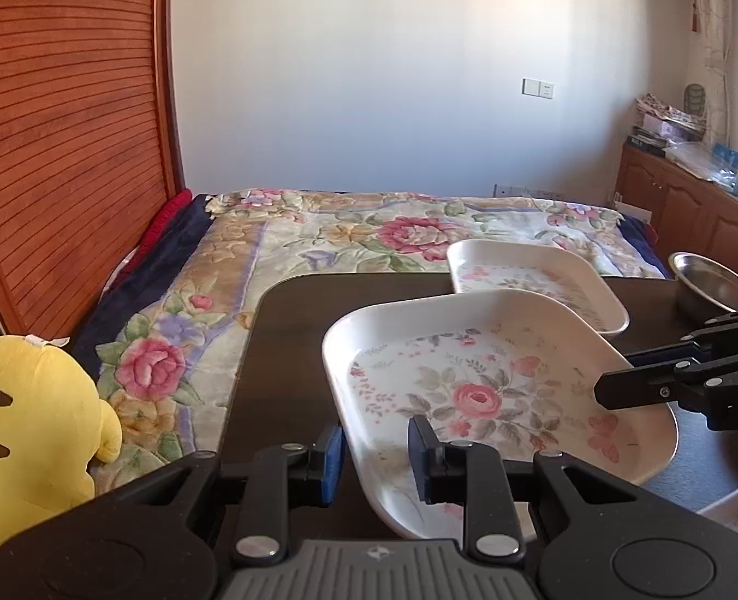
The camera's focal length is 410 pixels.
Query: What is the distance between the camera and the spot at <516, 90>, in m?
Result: 1.777 metres
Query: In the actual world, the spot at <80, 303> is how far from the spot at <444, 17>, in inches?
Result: 74.5 inches
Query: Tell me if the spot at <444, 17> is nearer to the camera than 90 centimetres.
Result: no
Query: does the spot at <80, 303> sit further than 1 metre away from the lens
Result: no
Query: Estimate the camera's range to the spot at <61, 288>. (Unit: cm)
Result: 58.2 centimetres
